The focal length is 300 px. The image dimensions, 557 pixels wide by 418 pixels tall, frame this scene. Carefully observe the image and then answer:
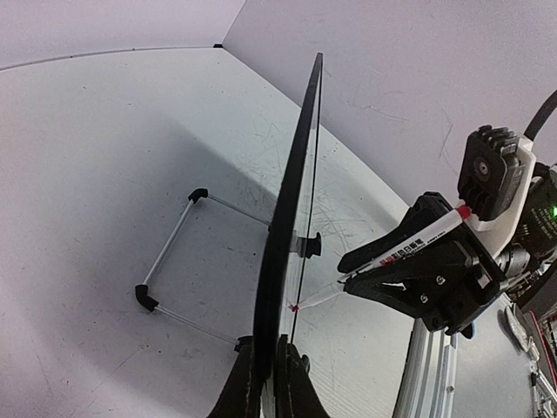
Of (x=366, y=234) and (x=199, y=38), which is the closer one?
(x=366, y=234)

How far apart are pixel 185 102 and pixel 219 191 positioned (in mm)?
198

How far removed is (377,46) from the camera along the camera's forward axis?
58.9cm

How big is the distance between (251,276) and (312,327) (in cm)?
8.8

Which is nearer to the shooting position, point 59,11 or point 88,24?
point 59,11

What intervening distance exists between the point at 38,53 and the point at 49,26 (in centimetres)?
5.0

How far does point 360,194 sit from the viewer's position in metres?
0.569

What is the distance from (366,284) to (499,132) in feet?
0.377

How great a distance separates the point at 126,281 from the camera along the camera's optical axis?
236mm

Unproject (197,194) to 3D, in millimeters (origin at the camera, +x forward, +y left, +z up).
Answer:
(345, 87, 11)

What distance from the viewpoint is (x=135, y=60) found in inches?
18.81

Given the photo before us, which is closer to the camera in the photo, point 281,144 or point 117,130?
point 117,130

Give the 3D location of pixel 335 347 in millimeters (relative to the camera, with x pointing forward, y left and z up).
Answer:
(301, -72, -162)

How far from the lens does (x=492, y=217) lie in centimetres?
14.0

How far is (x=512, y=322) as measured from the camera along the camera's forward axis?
1.877 ft

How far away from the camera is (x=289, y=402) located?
0.061 metres

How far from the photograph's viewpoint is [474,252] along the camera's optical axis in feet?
0.518

